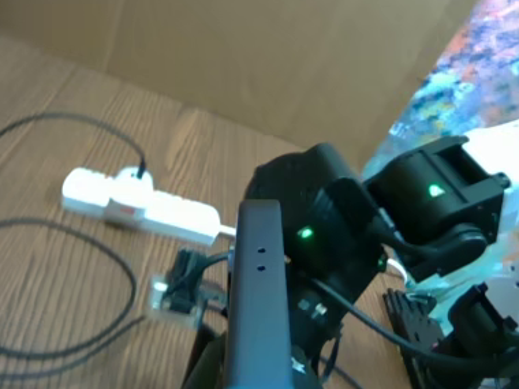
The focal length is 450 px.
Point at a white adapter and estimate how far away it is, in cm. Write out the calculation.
Position in the image: (120, 199)
Edges: (65, 180), (219, 218)
Span in the image = √((219 − 65)² + (218 − 180)²) = 159 px
Actual span ≈ 20.5 cm
Depth = focal length × actual span / span in the image = 450 × 20.5 / 159 = 58.0 cm
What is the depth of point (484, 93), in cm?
94.1
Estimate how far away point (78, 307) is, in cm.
46.1
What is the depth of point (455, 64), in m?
0.901
